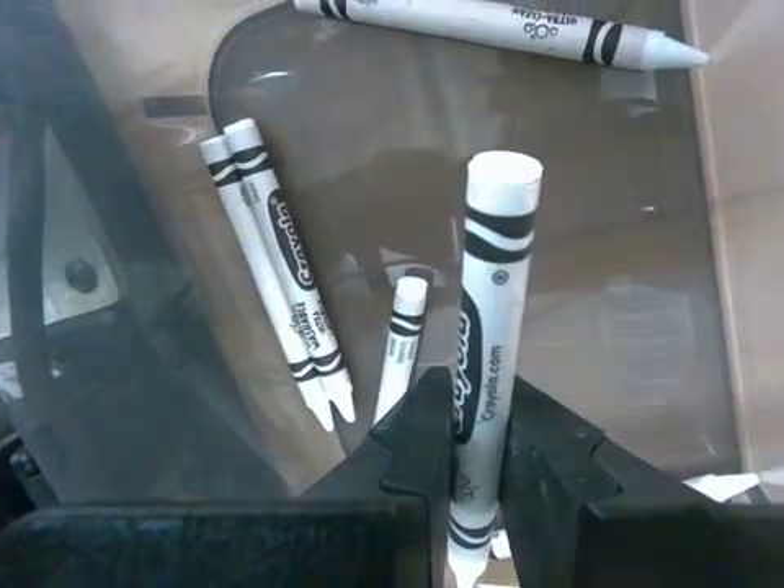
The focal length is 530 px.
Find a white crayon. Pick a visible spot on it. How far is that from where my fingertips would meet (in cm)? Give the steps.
Where the fingertips would meet: pixel (472, 391), depth ≈ 11.0 cm
White crayon: pixel (213, 147), depth ≈ 13.9 cm
Forward = object depth − fingertip depth = 13.9 − 11.0 = 2.9 cm
Right of the fingertips ≈ -6.6 cm
Down from the fingertips ≈ -5.9 cm
Straight-line distance = √(forward² + right² + down²) = √(2.9² + (-6.6)² + (-5.9)²) = 9.3 cm
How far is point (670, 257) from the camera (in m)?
0.133
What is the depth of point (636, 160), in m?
0.125
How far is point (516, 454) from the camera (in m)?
0.079
